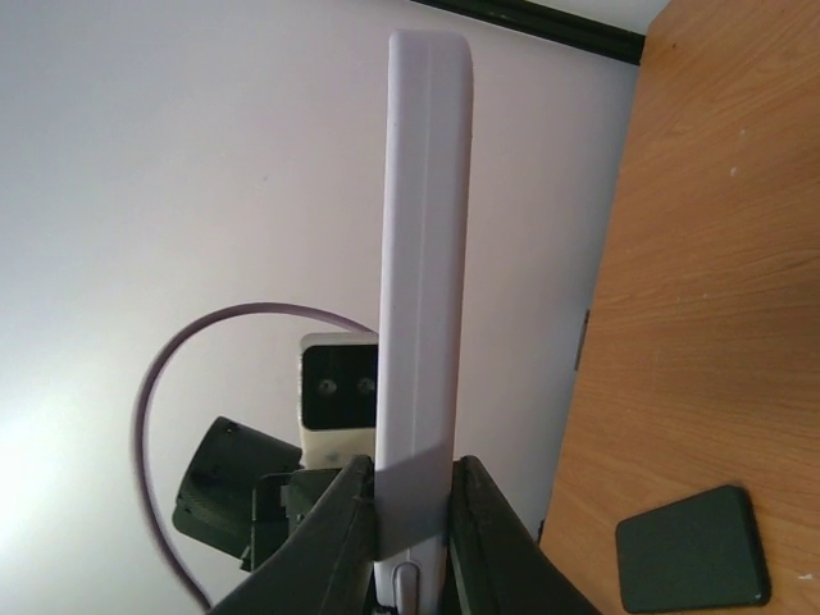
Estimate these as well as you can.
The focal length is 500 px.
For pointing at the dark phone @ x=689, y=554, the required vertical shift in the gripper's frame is down.
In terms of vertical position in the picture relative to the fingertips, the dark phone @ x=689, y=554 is further down.
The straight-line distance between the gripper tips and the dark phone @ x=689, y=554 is 353 mm.
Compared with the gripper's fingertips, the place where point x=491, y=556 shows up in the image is lower.
